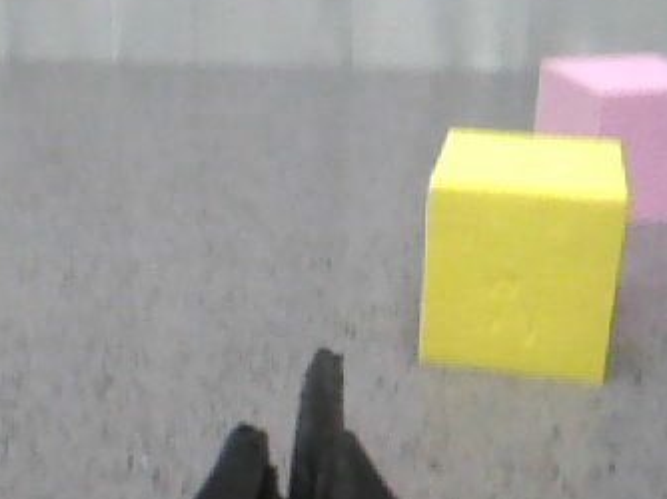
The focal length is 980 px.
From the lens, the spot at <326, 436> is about 11.3 cm away.
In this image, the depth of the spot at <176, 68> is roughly 73.8 cm.
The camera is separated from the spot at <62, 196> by 48.0 cm.
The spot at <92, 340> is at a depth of 34.2 cm.
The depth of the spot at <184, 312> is 36.3 cm.
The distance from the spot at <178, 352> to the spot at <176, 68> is 44.4 cm.
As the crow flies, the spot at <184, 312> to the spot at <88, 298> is 4.0 cm.
